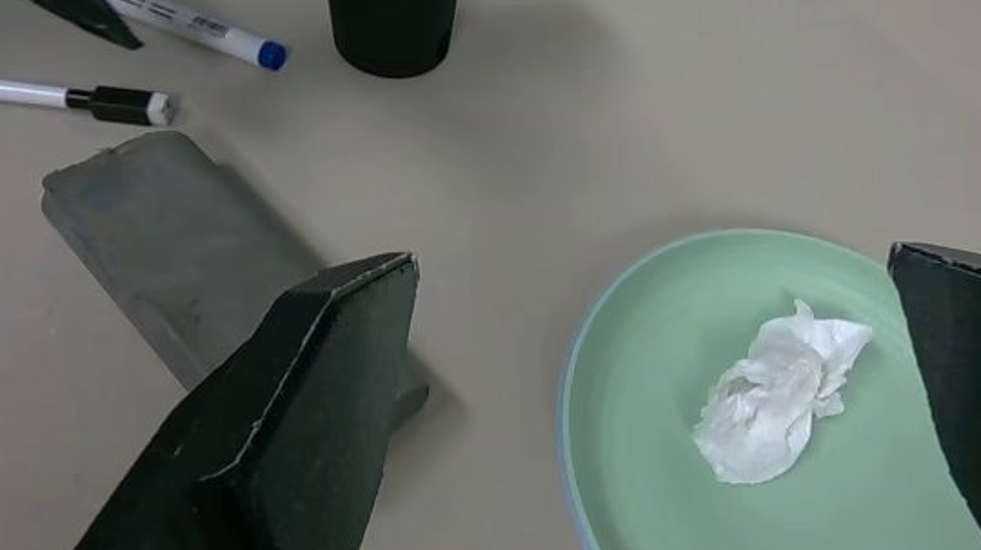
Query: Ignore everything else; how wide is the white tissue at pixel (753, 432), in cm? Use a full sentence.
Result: The white tissue at pixel (753, 432) is roughly 3.4 cm across.
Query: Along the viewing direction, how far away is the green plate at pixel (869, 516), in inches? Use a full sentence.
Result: The camera is separated from the green plate at pixel (869, 516) by 10.4 in.
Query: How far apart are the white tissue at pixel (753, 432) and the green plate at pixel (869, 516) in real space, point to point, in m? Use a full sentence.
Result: Measured in 3D, the distance from the white tissue at pixel (753, 432) to the green plate at pixel (869, 516) is 0.054 m.
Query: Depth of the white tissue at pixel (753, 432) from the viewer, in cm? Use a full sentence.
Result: From where the picture was taken, the white tissue at pixel (753, 432) is about 26.6 cm away.
